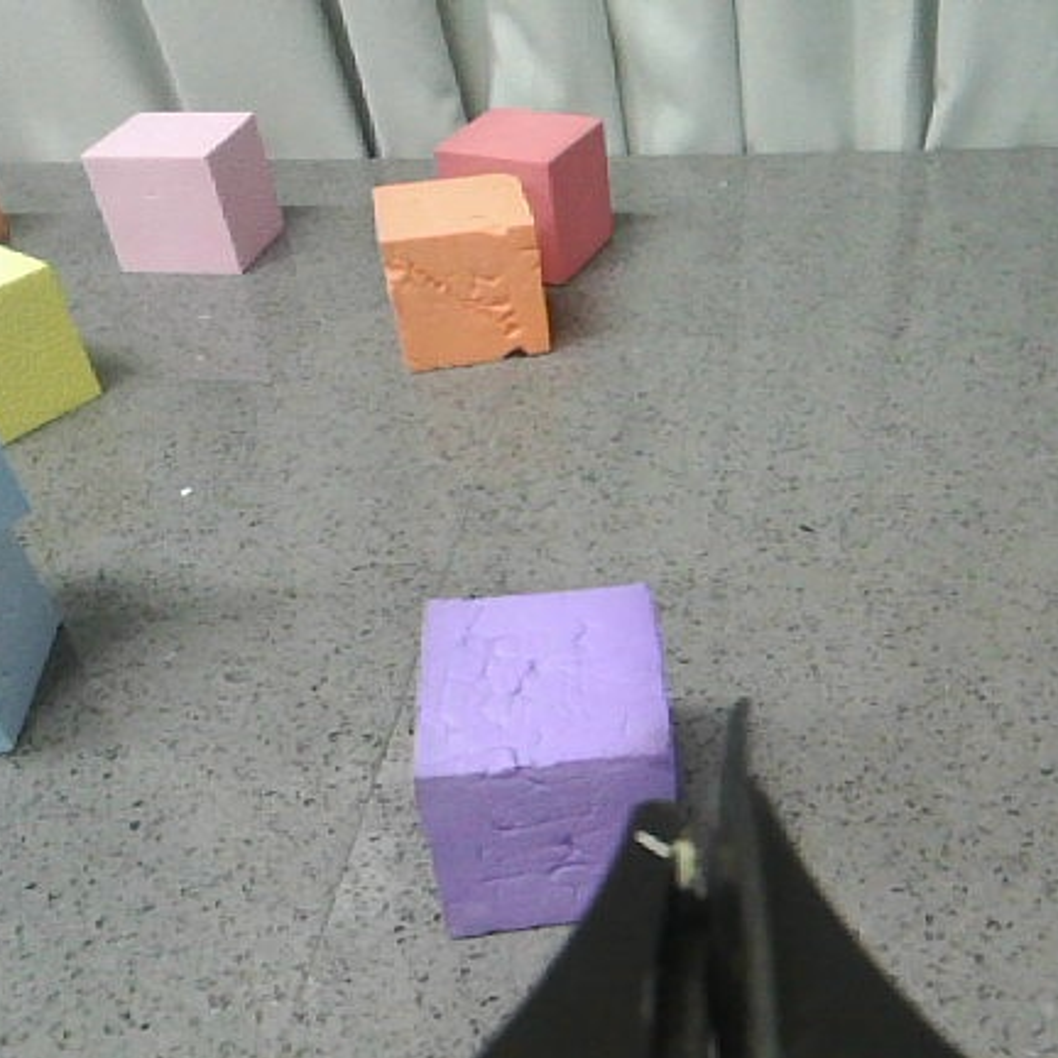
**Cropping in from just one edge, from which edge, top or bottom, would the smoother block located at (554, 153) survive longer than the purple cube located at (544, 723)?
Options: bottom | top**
bottom

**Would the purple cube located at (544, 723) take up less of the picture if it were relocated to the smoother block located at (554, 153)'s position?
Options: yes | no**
yes

